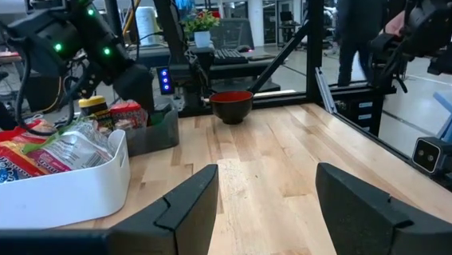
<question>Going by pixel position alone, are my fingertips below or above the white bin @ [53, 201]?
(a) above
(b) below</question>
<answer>a</answer>
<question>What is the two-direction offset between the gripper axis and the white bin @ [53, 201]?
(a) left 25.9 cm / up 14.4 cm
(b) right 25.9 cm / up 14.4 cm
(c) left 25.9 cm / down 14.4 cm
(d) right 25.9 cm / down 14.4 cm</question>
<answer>c</answer>
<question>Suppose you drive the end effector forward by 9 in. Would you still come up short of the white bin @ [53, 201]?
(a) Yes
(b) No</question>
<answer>b</answer>
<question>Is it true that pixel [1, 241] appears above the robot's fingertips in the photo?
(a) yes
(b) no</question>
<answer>b</answer>
